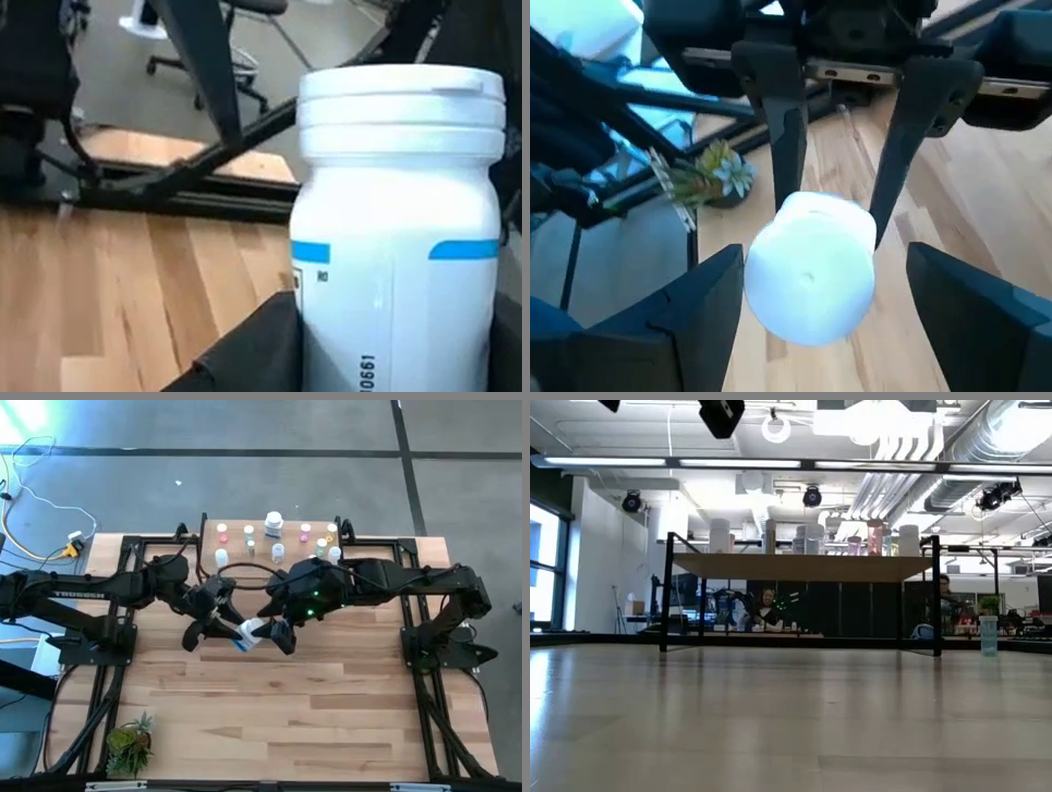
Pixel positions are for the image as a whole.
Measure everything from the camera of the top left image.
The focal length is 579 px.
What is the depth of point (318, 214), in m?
0.09
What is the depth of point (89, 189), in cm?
59.4
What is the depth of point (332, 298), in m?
0.09
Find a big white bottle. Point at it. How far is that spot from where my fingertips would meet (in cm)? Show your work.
Where the fingertips would meet: pixel (399, 323), depth: about 11.0 cm
Big white bottle: pixel (394, 291), depth: about 8.7 cm
Forward = object depth - fingertip depth = 8.7 - 11.0 = -2.3 cm
Right of the fingertips: about -0.3 cm
Down from the fingertips: about -0.9 cm
Distance = sqrt(forward^2 + right^2 + down^2) = sqrt((-2.3)^2 + (-0.3)^2 + (-0.9)^2) = 2.5 cm
